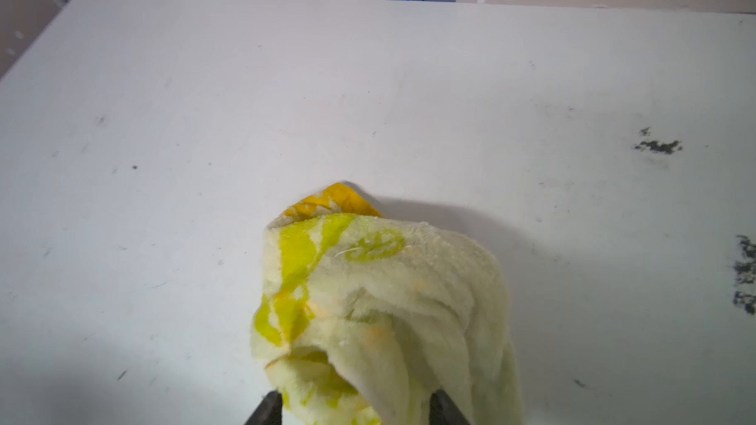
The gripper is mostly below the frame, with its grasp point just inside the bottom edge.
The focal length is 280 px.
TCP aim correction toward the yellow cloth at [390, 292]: 0.016 metres right, 0.009 metres up
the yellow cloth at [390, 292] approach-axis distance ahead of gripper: 0.049 metres
